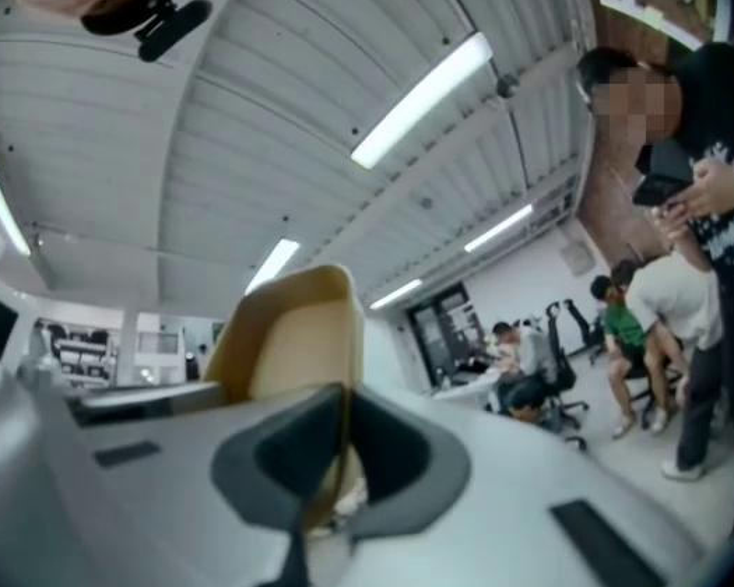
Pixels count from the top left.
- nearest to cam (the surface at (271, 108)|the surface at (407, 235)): The surface at (271, 108)
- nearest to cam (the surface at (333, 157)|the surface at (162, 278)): The surface at (333, 157)
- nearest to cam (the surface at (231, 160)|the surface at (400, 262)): The surface at (231, 160)
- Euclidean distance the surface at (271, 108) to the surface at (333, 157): 0.67 m
